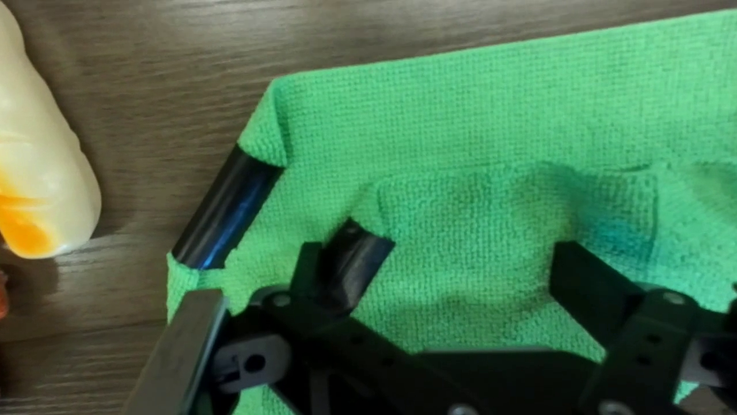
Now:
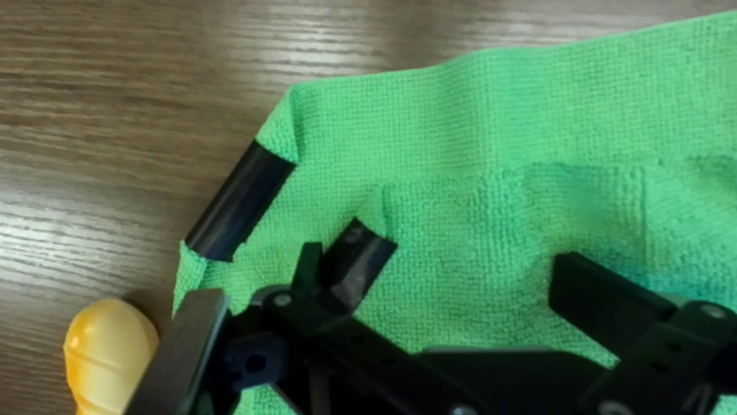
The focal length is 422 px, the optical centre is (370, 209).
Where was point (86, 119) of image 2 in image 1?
out of view
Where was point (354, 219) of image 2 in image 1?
moved
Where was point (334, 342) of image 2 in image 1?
on the gripper
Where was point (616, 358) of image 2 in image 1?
on the gripper
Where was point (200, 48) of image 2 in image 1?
out of view
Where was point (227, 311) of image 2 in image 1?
on the gripper
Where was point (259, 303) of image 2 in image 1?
on the gripper
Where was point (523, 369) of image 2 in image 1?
on the gripper
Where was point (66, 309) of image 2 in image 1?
out of view
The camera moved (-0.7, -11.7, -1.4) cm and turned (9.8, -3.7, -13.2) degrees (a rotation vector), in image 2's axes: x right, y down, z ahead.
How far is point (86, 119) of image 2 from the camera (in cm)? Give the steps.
In image 1: out of view, so can't triangulate
Estimated depth ≈ 18.4 cm
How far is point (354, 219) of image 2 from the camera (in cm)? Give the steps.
In image 1: it moved, so can't triangulate
Estimated depth ≈ 15.6 cm
